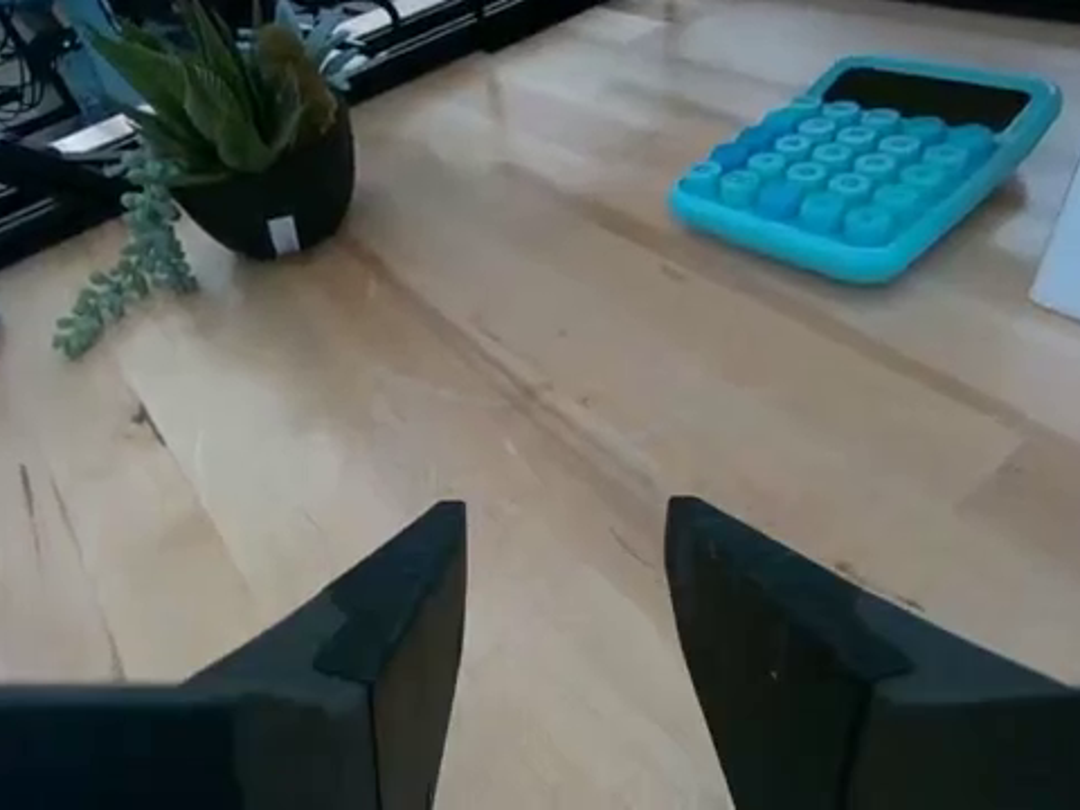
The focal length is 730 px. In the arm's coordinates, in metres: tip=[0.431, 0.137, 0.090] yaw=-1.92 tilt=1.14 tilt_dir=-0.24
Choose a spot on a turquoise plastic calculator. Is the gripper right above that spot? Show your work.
Turquoise plastic calculator: at (842, 183)
Spot straight below the gripper: (647, 759)
Gap right in the image: about 0.107 m
Gap up in the image: about 0.211 m
Image right, in the arm's axes = (cos(yaw), sin(yaw)) = (cos(-1.92), sin(-1.92)) = (-0.342, -0.940)
Image up, in the arm's axes = (-sin(yaw), cos(yaw)) = (0.940, -0.342)
Move = gap right * image right + gap up * image up = 0.107 * (-0.342, -0.940) + 0.211 * (0.940, -0.342) = (0.162, -0.173) m
Target = tip + move = (0.431, 0.137) + (0.162, -0.173) = (0.593, -0.036) m
Distance to move = sqrt(0.162^2 + (-0.173)^2) = 0.237 m
Lined up (within 0.02 m)? 0.237 >= 0.02, so no
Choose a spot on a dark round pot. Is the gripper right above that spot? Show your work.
Dark round pot: at (273, 212)
Spot straight below the gripper: (647, 759)
Gap right in the image: about -0.148 m
Gap up in the image: about 0.251 m
Image right, in the arm's axes = (cos(yaw), sin(yaw)) = (cos(-1.92), sin(-1.92)) = (-0.342, -0.940)
Image up, in the arm's axes = (-sin(yaw), cos(yaw)) = (0.940, -0.342)
Move = gap right * image right + gap up * image up = -0.148 * (-0.342, -0.940) + 0.251 * (0.940, -0.342) = (0.287, 0.053) m
Target = tip + move = (0.431, 0.137) + (0.287, 0.053) = (0.718, 0.190) m
Distance to move = sqrt(0.287^2 + 0.053^2) = 0.292 m
Lined up (within 0.02 m)? 0.292 >= 0.02, so no
